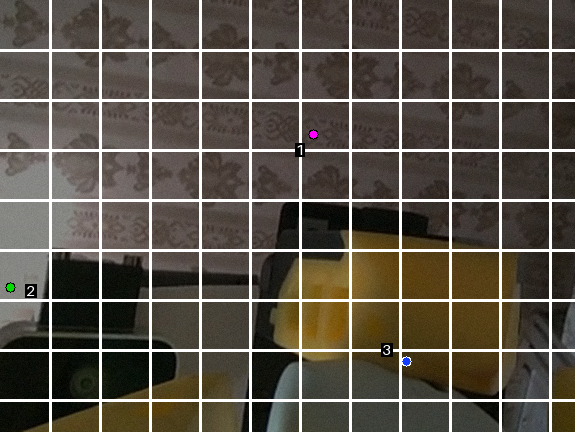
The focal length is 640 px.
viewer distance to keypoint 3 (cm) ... 10.1
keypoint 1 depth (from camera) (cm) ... 73.5
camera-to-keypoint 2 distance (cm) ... 79.3
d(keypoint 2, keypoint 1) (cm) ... 39.0
